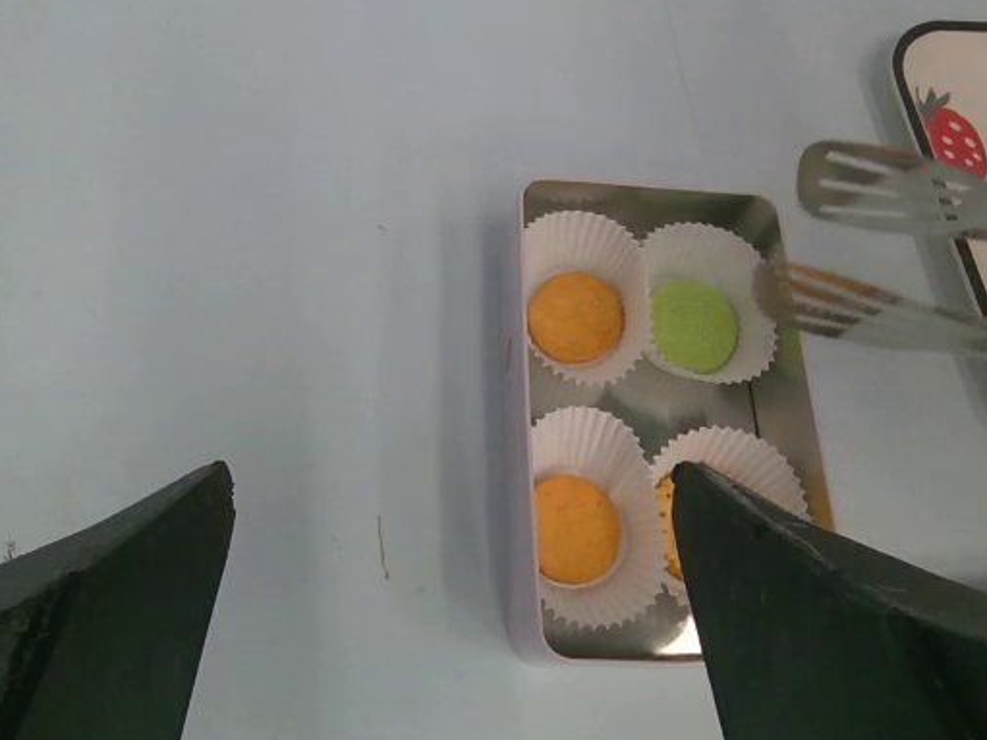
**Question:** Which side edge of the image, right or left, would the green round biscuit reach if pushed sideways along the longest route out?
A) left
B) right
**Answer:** A)

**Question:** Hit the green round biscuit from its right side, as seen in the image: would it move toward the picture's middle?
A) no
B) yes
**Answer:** B)

